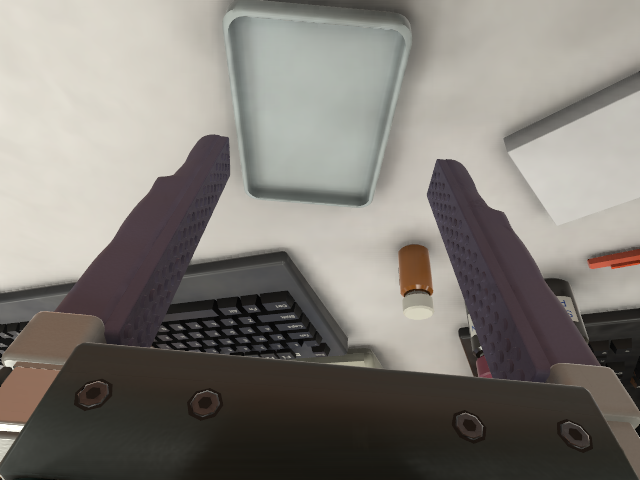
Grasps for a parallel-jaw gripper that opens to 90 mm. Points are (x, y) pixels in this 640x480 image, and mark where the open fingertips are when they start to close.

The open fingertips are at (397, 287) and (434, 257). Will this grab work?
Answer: Yes

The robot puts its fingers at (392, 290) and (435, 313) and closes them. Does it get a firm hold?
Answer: No

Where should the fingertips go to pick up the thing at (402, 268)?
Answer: [[382, 275], [447, 270]]

